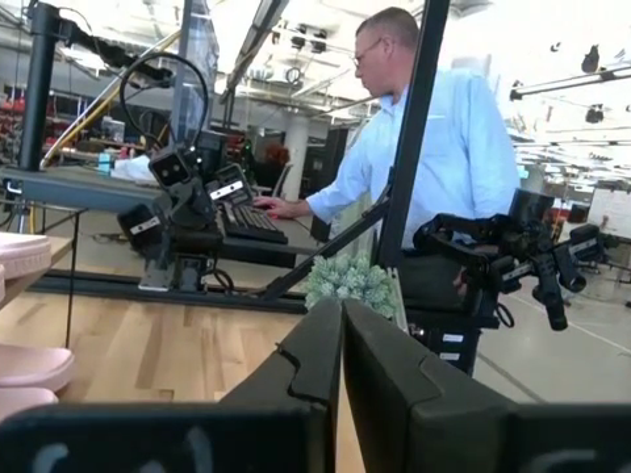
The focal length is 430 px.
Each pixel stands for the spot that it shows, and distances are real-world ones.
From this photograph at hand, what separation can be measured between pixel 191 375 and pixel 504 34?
13.420 ft

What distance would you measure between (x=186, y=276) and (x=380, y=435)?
65.2 cm

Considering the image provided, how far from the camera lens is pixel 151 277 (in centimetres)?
66.3

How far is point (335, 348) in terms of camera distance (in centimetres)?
7.5

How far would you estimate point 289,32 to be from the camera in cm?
403.7

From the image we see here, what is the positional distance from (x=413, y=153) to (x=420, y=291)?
0.298 metres

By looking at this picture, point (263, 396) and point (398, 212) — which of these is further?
point (398, 212)

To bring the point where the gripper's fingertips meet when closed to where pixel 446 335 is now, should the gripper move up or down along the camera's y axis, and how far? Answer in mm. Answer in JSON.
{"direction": "down", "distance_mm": 181}

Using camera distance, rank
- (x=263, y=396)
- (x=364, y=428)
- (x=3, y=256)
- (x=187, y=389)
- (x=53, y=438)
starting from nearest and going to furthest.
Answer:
(x=53, y=438) < (x=263, y=396) < (x=364, y=428) < (x=3, y=256) < (x=187, y=389)

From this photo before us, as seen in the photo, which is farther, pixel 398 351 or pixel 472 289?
pixel 472 289

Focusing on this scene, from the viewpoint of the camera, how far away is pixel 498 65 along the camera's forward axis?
3.723 meters

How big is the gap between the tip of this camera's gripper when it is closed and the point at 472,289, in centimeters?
82.4

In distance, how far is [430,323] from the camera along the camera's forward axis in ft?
2.803

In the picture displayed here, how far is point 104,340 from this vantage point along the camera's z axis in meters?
0.445

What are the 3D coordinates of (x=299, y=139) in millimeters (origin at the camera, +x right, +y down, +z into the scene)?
(-158, -899, 3986)

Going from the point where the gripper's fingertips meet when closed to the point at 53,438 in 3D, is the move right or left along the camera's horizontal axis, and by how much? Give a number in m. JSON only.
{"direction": "left", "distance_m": 0.028}

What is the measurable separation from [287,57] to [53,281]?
12.948 feet

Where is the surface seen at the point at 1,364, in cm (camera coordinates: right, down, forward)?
(-28.0, 11.4, 36.6)

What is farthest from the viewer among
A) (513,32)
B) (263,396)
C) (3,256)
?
(513,32)

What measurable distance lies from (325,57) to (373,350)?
4.369 m

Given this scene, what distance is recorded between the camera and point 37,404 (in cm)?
33.0

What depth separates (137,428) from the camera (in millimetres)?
34

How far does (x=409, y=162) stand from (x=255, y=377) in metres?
0.694

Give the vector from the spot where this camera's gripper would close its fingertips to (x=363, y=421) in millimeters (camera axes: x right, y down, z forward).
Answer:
(2, 14, -29)

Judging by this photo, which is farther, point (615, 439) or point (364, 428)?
point (364, 428)

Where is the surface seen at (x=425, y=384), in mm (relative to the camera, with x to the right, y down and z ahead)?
(16, 22, 62)

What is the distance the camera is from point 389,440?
2.61 inches
